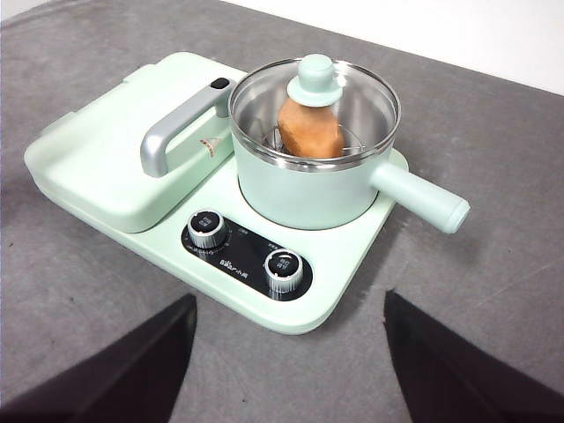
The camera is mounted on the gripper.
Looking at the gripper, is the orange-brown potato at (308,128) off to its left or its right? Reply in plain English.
To line up with the orange-brown potato at (308,128), the gripper must shift right.
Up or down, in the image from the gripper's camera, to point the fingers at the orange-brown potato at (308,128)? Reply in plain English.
For pointing at the orange-brown potato at (308,128), the required shift in the wrist image is up.
